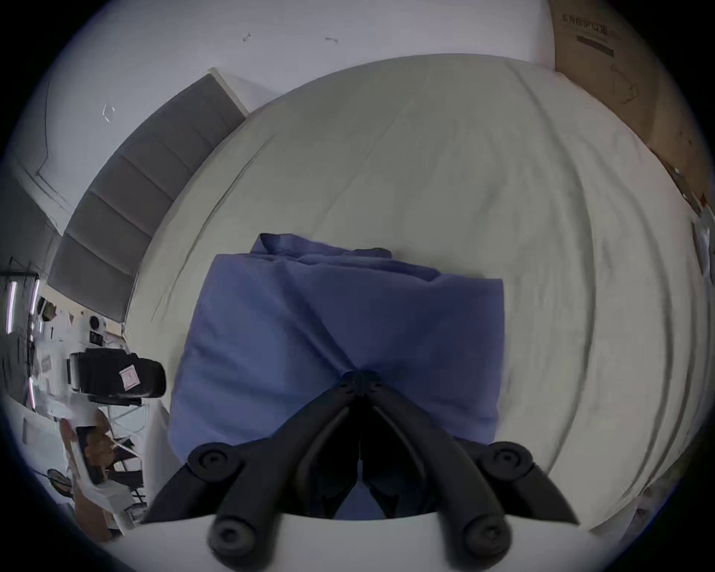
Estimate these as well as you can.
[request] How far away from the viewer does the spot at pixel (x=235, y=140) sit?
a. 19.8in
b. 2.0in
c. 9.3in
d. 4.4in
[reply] a
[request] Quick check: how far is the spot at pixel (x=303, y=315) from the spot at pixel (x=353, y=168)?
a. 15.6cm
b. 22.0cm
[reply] a
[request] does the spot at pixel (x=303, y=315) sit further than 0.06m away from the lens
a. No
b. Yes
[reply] b
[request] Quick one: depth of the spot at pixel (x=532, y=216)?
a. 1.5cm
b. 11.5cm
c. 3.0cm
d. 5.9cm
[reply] b
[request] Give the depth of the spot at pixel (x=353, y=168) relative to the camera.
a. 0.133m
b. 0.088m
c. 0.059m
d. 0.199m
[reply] d
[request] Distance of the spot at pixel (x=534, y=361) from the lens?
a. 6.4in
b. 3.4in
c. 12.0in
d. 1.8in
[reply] b
